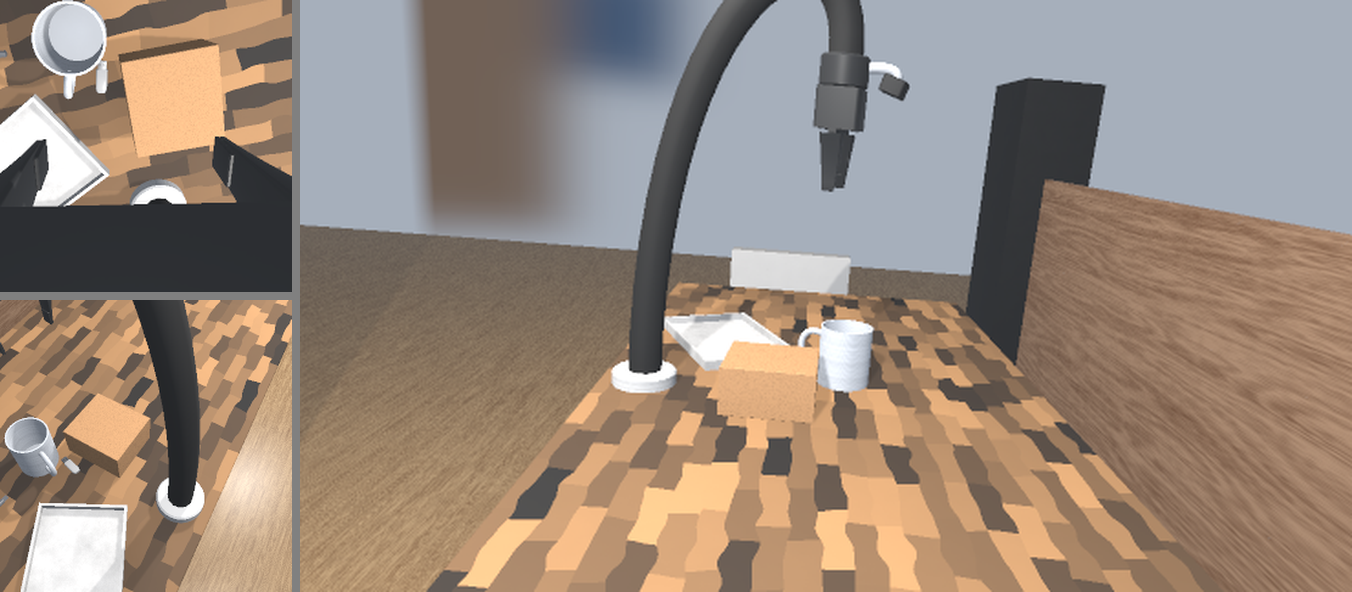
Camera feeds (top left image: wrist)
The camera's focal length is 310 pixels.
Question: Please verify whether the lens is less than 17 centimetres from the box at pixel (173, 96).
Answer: Nope.

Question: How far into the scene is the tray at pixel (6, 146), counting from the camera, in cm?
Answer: 44.2

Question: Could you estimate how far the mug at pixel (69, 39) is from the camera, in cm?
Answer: 38.6

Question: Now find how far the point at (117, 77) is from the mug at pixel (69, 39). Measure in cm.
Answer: 8.3

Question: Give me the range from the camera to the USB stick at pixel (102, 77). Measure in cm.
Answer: 41.1

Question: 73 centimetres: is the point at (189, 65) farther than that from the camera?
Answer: Nope.

